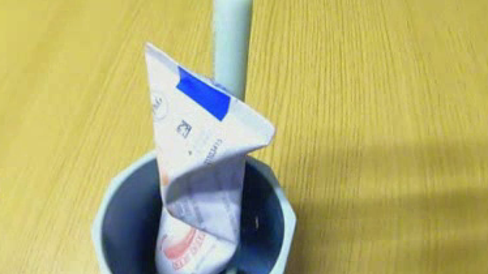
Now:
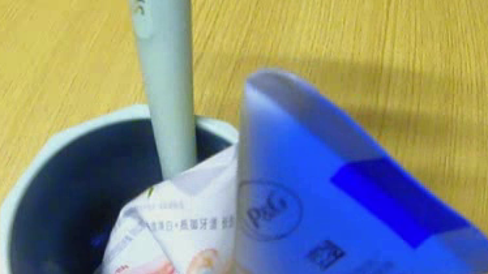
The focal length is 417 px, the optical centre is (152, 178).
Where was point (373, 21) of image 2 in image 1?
[114, 30]
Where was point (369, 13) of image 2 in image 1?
[112, 26]
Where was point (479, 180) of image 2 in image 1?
hidden
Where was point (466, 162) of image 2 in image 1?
hidden
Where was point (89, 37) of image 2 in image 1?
out of view
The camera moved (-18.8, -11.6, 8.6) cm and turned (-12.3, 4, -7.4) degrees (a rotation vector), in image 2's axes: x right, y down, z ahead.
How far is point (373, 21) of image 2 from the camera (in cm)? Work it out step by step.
In image 1: (114, 30)
Lens distortion: too large to triangulate
Depth ≈ 24.1 cm
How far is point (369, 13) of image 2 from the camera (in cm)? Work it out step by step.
In image 1: (112, 26)
Lens distortion: too large to triangulate
Depth ≈ 24.3 cm
